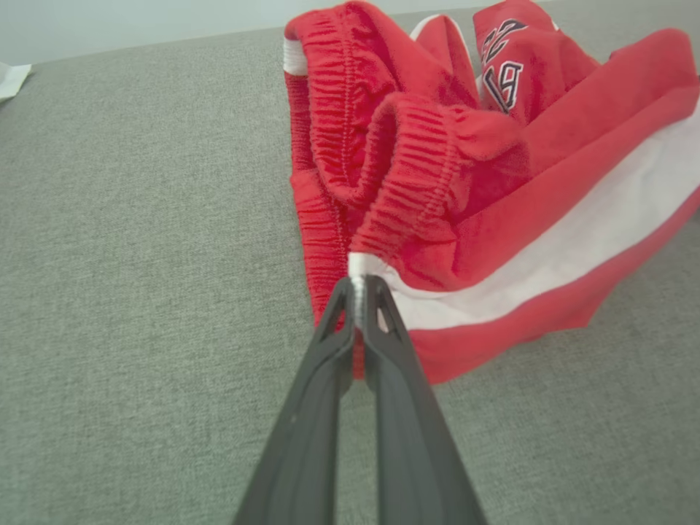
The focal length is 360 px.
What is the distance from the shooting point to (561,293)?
0.408 ft

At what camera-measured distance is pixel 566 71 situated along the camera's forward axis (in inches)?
6.43

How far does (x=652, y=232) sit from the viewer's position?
0.13m

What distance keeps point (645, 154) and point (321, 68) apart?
133 millimetres

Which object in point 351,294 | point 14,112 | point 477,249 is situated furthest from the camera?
point 14,112

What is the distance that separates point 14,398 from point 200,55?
0.27 m

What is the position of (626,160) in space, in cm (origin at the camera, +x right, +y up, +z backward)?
(10.9, 4.1, -13.6)

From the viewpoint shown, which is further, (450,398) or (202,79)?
(202,79)

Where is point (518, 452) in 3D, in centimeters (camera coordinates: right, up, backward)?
(6.2, -7.1, -12.6)

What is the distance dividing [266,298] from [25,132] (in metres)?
0.22

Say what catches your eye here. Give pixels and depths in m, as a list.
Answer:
- gathered waistband (412, 168): 0.100 m

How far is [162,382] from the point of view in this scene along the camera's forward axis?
13.9cm

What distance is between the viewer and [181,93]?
0.25m

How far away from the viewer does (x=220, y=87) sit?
0.813ft

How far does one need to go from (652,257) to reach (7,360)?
0.967 ft

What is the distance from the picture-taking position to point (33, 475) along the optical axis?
0.406ft

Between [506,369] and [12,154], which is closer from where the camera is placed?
[506,369]

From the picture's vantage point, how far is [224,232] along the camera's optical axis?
17.4 centimetres
